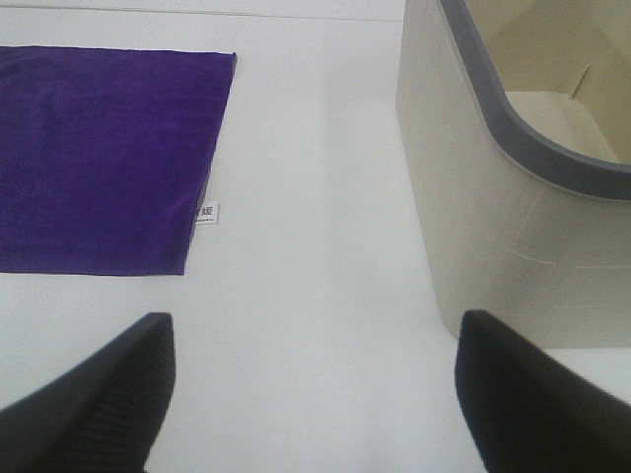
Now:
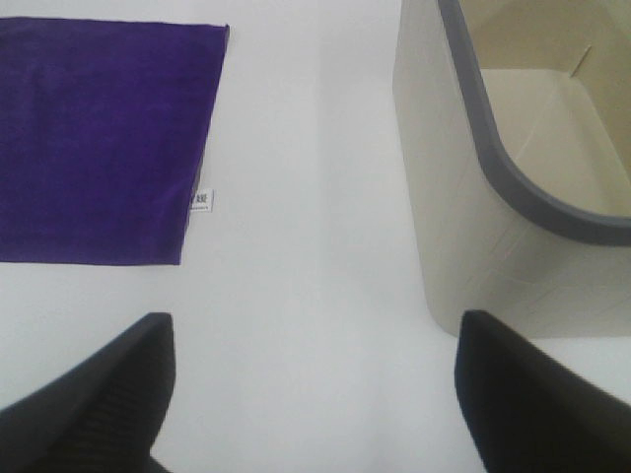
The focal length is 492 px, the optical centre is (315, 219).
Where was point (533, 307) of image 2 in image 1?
[551, 298]
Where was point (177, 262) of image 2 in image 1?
[182, 272]
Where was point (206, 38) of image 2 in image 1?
[214, 65]
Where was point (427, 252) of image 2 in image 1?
[437, 256]
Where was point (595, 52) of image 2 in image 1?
[594, 72]
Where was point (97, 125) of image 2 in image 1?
[105, 143]
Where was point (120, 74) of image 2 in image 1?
[130, 97]
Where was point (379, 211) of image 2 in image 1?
[386, 221]
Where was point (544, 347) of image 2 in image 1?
[564, 354]
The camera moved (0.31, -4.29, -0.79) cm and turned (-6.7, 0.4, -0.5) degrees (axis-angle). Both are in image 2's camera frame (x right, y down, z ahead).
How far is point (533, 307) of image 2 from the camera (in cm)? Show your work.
In image 1: (551, 298)
Lens distortion: small
Without the rotation = (551, 298) rotated by (6.7, -0.4, 0.5) degrees = (544, 242)
Disparity in y = 242 - 307 = -65 px
Pixels from centre = 242 - 219 = 23 px
Depth = (focal length * move down - pixels from centre * move ahead) / disparity = (492 * (-4.29) - 23 * (-0.79)) / (-65) = (-2110.68 - (-18.17)) / (-65) = -2092.51 / (-65) = 32.2 cm
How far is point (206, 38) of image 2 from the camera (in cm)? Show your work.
In image 1: (214, 65)
Lens distortion: small
Without the rotation = (214, 65) rotated by (6.7, -0.4, 0.5) degrees = (207, -2)
Disparity in y = -2 - 38 = -40 px
Pixels from centre = -2 - 219 = -221 px
Depth = (focal length * move down - pixels from centre * move ahead) / disparity = (492 * (-4.29) - (-221) * (-0.79)) / (-40) = (-2110.68 - 174.59) / (-40) = -2285.27 / (-40) = 57.1 cm
